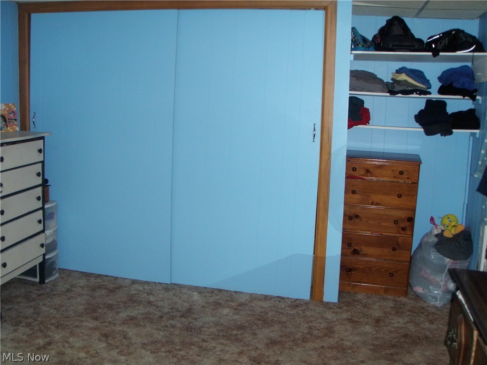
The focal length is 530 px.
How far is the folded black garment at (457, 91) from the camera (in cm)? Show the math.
Edge pixels: (438, 88), (477, 94)
True span ≈ 29.6 cm
Span in pixels = √((477 − 438)² + (94 − 88)²) = 39 px
Distance = focal length × true span ÷ span in pixels = 530 × 29.6 ÷ 39 = 402.3 cm
